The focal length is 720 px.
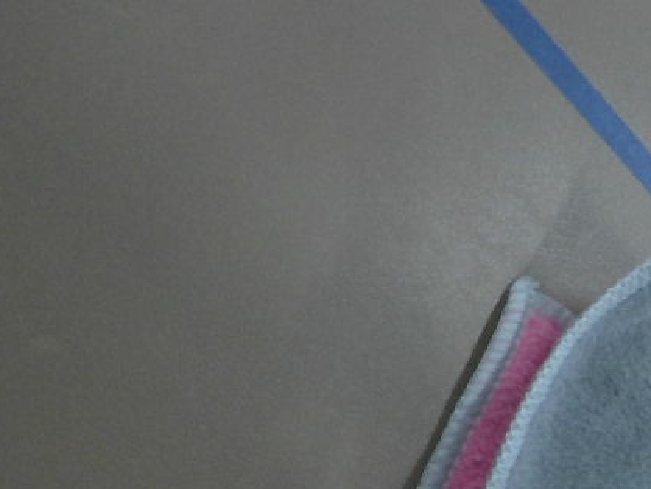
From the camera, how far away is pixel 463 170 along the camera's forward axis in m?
0.181

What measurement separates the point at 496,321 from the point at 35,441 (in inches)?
4.18

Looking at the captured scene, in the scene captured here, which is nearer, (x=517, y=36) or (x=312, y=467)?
(x=312, y=467)

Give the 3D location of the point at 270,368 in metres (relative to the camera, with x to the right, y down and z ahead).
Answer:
(-0.012, 0.027, 0.156)

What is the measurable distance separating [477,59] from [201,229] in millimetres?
86

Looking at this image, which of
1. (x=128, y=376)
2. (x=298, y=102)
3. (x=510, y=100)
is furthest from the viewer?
(x=510, y=100)

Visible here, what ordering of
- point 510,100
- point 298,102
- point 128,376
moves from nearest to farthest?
1. point 128,376
2. point 298,102
3. point 510,100

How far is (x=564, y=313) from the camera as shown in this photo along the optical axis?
0.184m

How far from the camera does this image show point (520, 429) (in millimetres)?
171

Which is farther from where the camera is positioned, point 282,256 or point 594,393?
point 594,393

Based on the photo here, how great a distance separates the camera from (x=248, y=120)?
0.162m

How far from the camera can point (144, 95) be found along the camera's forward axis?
0.154 meters

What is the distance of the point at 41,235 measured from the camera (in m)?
0.143

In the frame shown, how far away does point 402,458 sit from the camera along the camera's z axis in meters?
0.165

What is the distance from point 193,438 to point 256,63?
0.270 feet

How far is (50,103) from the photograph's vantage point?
147mm

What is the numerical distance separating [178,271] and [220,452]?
0.125 feet

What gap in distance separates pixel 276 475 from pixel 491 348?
61 mm

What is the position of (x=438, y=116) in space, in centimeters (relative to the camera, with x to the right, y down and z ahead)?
(2.8, -3.2, 18.0)

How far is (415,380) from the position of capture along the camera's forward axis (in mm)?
169

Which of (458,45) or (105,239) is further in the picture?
(458,45)

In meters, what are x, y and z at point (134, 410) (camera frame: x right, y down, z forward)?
(-0.037, 0.033, 0.145)

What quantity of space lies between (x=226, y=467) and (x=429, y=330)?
0.183ft
